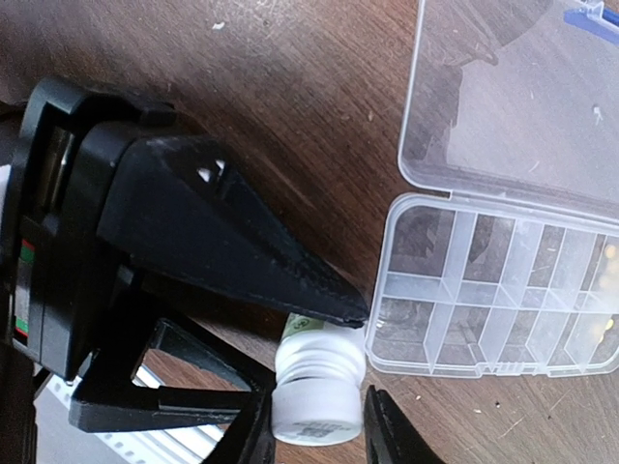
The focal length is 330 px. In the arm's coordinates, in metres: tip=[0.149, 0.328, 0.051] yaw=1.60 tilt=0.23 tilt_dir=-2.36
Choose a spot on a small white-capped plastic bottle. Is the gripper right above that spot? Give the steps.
Small white-capped plastic bottle: at (321, 355)
Spot straight below the gripper: (319, 405)
Gap right in the picture ≈ 0.001 m
Gap up in the picture ≈ 0.021 m
Picture right, in the arm's axes = (cos(yaw), sin(yaw)) = (cos(1.60), sin(1.60)) = (-0.029, 1.000)
Picture up, in the arm's axes = (-sin(yaw), cos(yaw)) = (-1.000, -0.029)
Move = gap right · picture right + gap up · picture up = 0.001 · (-0.029, 1.000) + 0.021 · (-1.000, -0.029) = (-0.021, 0.000) m
Goal = tip + move = (0.149, 0.328) + (-0.021, 0.000) = (0.128, 0.328) m
Length of the move = √((-0.021)² + 0.000²) = 0.021 m
Lined up (within 0.02 m)? 0.021 ≥ 0.02, so no
